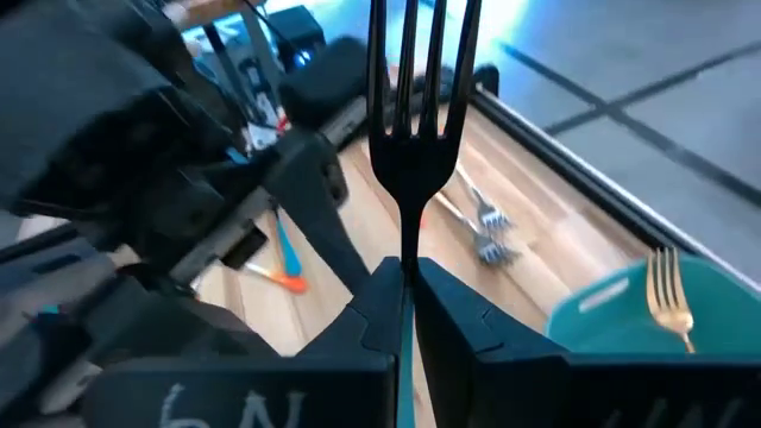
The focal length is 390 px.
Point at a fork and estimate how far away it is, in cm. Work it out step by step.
Location: (667, 302)
Endpoints: (650, 307), (685, 298)
Size in pixels = sqrt((685 - 650)**2 + (307 - 298)**2) = 36 px
Real size ~ 2.7 cm
Depth = focal length * real size / size in pixels = 390 * 2.7 / 36 = 29.2 cm
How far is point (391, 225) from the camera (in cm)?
47.8
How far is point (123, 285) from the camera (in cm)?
13.5
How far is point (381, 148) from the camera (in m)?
0.094
